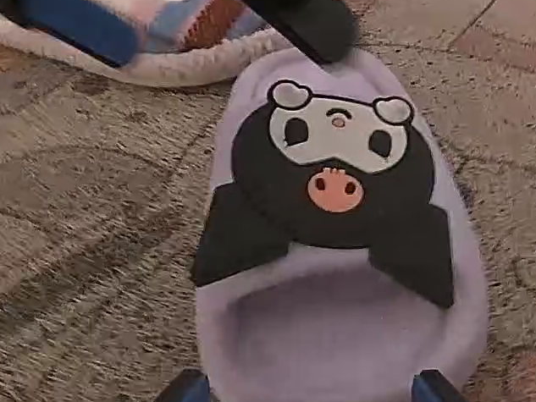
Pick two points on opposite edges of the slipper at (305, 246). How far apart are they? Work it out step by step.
Real size ~ 7.4 cm
Edges: (196, 256), (474, 233)
Size in pixels = sqrt((474 - 196)**2 + (256 - 233)**2) = 279 px
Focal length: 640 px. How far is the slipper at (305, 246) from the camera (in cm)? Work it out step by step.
Depth = focal length * real size / size in pixels = 640 * 7.4 / 279 = 17.0 cm
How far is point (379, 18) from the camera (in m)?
0.385
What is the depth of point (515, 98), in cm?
32.0
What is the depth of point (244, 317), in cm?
15.6
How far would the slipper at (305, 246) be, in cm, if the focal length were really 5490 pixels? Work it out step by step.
Depth = focal length * real size / size in pixels = 5490 * 7.4 / 279 = 145.6 cm
